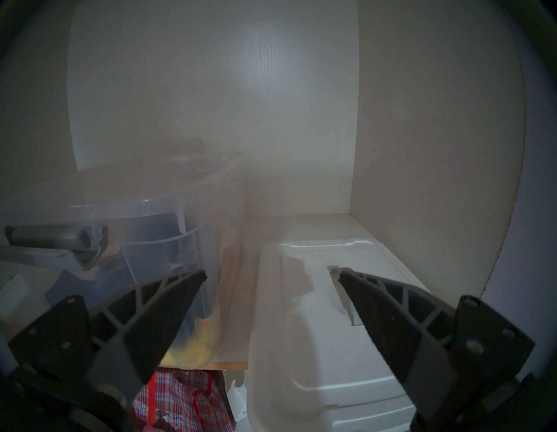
- Estimate the camera's range to the spot at pixel column 366, row 14. Use cm.
= 47.1
- How far from the camera would you say the spot at pixel column 351, row 95 is (cm)?
= 60.7
- What's the z-distance of the spot at pixel column 234, row 282 from the camera (cm)?
= 36.2
- Roughly how far is the spot at pixel column 199, row 257 from the spot at pixel column 366, row 14 in the actual scene (cm)?
= 72.3
